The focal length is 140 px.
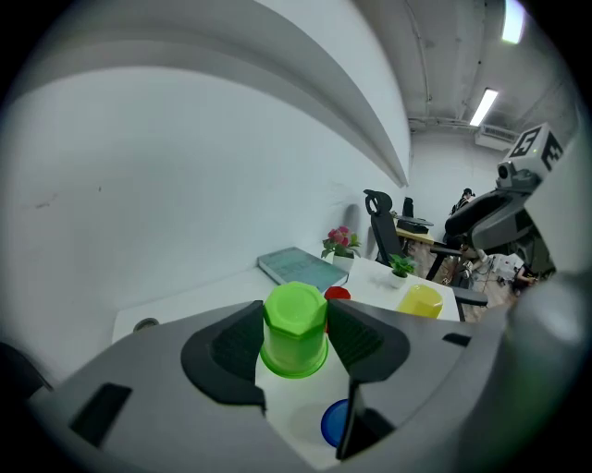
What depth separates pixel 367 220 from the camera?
125.4 centimetres

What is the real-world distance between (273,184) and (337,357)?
47.0 cm

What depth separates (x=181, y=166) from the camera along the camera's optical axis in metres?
0.243

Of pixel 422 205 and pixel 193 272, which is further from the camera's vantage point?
pixel 422 205

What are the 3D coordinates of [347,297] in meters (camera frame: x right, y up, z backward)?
(0.096, -0.116, -0.235)

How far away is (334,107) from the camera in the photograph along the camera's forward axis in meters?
0.535

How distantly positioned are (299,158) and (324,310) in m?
0.516

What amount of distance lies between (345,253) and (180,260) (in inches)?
18.25

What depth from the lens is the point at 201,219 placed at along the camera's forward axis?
0.307 metres

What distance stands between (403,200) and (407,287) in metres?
4.236

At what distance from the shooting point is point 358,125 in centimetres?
71.1

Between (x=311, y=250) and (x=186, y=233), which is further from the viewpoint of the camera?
(x=311, y=250)

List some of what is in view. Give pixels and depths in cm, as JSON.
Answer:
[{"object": "green cup", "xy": [296, 331], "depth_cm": 7.6}]

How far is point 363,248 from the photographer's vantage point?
1359 millimetres

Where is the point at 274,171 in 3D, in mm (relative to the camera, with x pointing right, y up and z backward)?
(-67, 205, -421)

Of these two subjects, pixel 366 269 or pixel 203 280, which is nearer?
pixel 203 280

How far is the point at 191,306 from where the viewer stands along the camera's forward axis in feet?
0.872

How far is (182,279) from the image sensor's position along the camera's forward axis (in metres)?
0.299
